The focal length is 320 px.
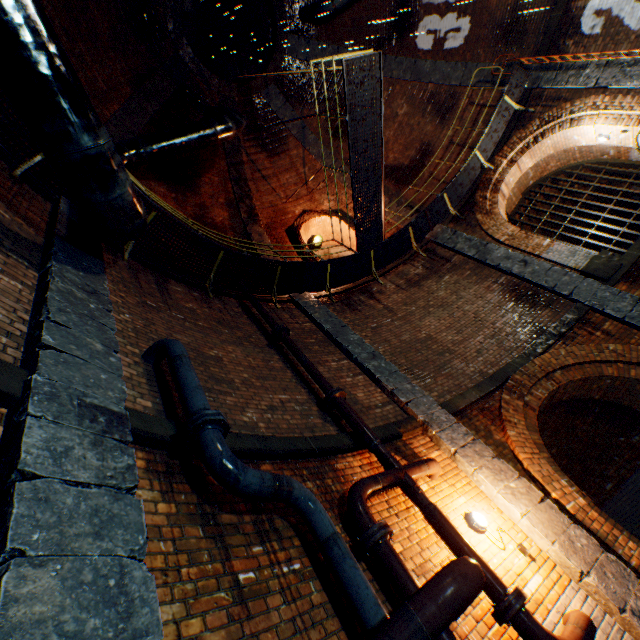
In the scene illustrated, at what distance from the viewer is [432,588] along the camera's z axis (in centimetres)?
198

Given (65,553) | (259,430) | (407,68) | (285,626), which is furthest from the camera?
(407,68)

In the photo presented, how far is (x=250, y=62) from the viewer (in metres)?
12.4

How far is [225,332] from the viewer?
6129mm

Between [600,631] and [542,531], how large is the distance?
0.96m

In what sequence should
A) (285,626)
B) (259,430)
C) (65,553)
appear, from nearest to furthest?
(65,553) → (285,626) → (259,430)

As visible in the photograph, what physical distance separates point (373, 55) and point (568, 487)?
9.15 metres

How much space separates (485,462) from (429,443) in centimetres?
86

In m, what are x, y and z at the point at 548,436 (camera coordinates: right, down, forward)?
(6.74, 3.44, 9.44)

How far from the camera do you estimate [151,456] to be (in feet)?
8.44

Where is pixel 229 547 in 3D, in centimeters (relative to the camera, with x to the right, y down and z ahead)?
(-67, 169, 238)

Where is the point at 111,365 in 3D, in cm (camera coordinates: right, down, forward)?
(-180, 39, 277)

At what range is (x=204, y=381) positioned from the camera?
422 centimetres

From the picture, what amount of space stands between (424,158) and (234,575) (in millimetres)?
13798

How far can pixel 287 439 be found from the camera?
400cm

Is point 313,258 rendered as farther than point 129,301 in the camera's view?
Yes

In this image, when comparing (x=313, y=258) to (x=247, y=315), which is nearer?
(x=247, y=315)

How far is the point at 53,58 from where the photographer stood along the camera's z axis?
2.78 metres

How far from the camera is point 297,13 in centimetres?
1198

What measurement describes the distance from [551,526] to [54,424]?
571 centimetres

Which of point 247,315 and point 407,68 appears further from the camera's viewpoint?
point 407,68

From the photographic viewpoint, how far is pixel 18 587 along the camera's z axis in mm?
1185

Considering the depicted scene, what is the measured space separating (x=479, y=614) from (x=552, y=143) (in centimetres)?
1214
